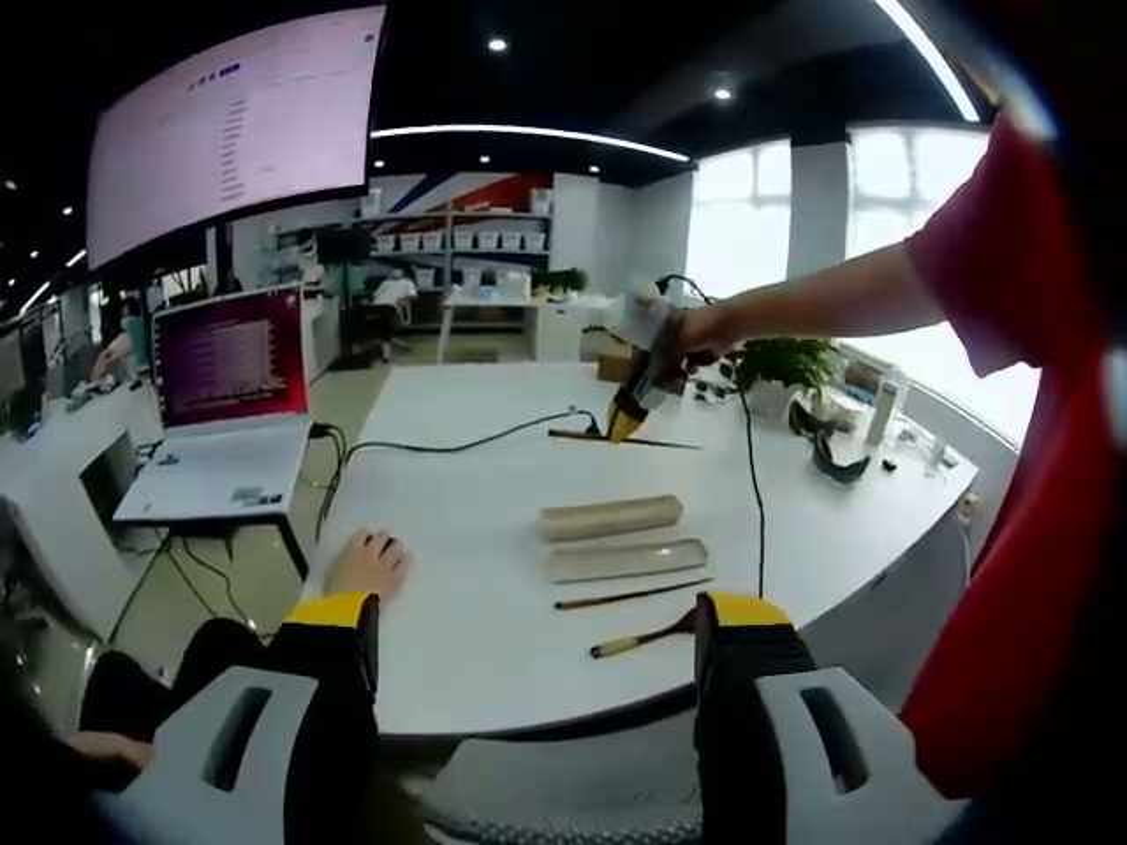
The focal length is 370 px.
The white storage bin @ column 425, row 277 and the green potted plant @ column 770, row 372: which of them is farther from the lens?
The white storage bin
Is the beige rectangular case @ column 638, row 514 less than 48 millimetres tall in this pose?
Yes
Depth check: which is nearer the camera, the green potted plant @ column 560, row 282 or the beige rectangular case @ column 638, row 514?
The beige rectangular case
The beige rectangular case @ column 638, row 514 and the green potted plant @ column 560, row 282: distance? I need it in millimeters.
3347 millimetres
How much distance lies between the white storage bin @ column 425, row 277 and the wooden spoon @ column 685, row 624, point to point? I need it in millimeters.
5793 millimetres
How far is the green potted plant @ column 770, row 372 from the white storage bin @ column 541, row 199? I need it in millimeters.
5423 millimetres
